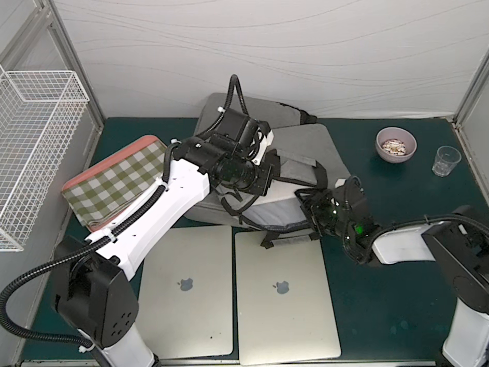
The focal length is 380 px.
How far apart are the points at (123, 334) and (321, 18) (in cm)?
83.5
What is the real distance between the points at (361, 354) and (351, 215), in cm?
30.6
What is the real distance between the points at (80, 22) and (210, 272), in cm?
73.0
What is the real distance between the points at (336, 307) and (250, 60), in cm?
69.5
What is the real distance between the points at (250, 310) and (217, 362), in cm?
12.3
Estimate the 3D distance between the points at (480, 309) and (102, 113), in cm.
115.4
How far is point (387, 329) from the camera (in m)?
0.830
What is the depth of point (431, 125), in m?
1.257
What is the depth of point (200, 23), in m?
1.000
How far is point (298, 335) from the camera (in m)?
0.815
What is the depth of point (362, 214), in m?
0.762
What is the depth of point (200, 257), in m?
0.932
